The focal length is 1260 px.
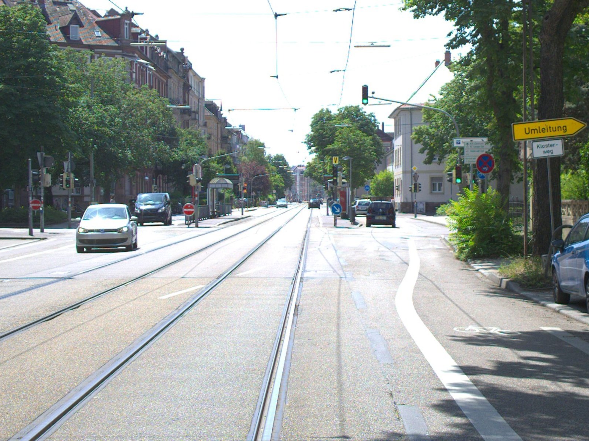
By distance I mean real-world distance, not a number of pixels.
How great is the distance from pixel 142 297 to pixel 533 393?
378 inches

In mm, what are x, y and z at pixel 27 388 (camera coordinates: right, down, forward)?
(-2091, 1308, 9913)

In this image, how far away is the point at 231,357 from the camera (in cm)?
1199

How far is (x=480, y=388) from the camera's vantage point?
1017 cm

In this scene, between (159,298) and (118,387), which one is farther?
(159,298)

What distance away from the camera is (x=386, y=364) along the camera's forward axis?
11.4 metres

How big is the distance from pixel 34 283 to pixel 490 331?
10.2m

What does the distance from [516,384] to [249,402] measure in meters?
2.51

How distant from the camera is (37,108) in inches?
2977

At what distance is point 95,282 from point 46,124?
55.3 m

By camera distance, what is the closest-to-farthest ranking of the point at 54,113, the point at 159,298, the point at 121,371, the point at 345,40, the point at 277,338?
the point at 121,371
the point at 277,338
the point at 159,298
the point at 345,40
the point at 54,113

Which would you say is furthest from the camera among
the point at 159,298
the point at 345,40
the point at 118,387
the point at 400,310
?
the point at 345,40

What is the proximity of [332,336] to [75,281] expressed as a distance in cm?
994

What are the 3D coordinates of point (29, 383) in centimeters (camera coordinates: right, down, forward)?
(-213, 131, 1019)

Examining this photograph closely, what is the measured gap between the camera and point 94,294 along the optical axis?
64.5 ft

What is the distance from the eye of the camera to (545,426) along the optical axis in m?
8.54

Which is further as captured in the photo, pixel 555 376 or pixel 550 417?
pixel 555 376

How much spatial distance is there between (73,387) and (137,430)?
75.7 inches

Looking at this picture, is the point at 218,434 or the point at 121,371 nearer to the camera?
the point at 218,434

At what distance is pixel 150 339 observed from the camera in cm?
1333

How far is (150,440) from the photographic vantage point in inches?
306

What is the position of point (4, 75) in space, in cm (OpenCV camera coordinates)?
(-1741, -865, 7589)

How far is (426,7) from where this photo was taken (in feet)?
119
